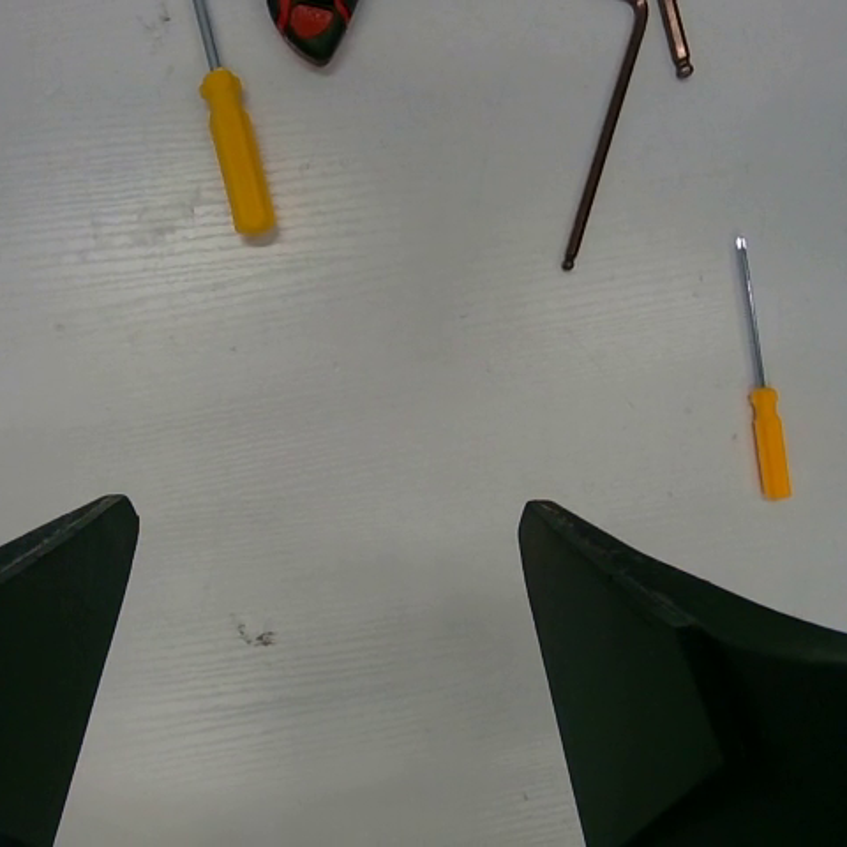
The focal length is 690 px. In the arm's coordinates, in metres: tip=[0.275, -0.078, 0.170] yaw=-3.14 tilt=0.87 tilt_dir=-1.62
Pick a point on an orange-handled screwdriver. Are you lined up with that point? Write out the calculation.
Orange-handled screwdriver: pixel (230, 124)
Where the gripper would land if lowered straight down: (316, 466)
Error right in the picture ≈ -0.037 m
Error up in the picture ≈ 0.142 m
Picture right, in the arm's axes = (cos(yaw), sin(yaw)) = (cos(-3.14), sin(-3.14)) = (-1.000, -0.002)
Picture up, in the arm's axes = (-sin(yaw), cos(yaw)) = (0.002, -1.000)
Move = error right * picture right + error up * picture up = -0.037 * (-1.000, -0.002) + 0.142 * (0.002, -1.000) = (0.037, -0.142) m
New position = tip + move = (0.275, -0.078) + (0.037, -0.142) = (0.312, -0.220) m
Distance to move = sqrt(0.037^2 + (-0.142)^2) = 0.147 m
Lined up (within 0.02 m)? 0.147 >= 0.02, so no
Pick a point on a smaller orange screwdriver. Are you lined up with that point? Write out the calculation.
Smaller orange screwdriver: pixel (764, 397)
Where the gripper would land if lowered straight down: (316, 466)
Error right in the picture ≈ 0.200 m
Error up in the picture ≈ 0.033 m
Picture right, in the arm's axes = (cos(yaw), sin(yaw)) = (cos(-3.14), sin(-3.14)) = (-1.000, -0.002)
Picture up, in the arm's axes = (-sin(yaw), cos(yaw)) = (0.002, -1.000)
Move = error right * picture right + error up * picture up = 0.200 * (-1.000, -0.002) + 0.033 * (0.002, -1.000) = (-0.200, -0.033) m
New position = tip + move = (0.275, -0.078) + (-0.200, -0.033) = (0.075, -0.111) m
Distance to move = sqrt((-0.200)^2 + (-0.033)^2) = 0.203 m
Lined up (within 0.02 m)? 0.203 >= 0.02, so no
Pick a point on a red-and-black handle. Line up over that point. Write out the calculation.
Red-and-black handle: pixel (316, 43)
Where the gripper would land if lowered straight down: (316, 466)
Error right in the picture ≈ -0.001 m
Error up in the picture ≈ 0.177 m
Picture right, in the arm's axes = (cos(yaw), sin(yaw)) = (cos(-3.14), sin(-3.14)) = (-1.000, -0.002)
Picture up, in the arm's axes = (-sin(yaw), cos(yaw)) = (0.002, -1.000)
Move = error right * picture right + error up * picture up = -0.001 * (-1.000, -0.002) + 0.177 * (0.002, -1.000) = (0.001, -0.177) m
New position = tip + move = (0.275, -0.078) + (0.001, -0.177) = (0.276, -0.255) m
Distance to move = sqrt(0.001^2 + (-0.177)^2) = 0.177 m
Already lined up (within 0.02 m)? 0.177 >= 0.02, so no
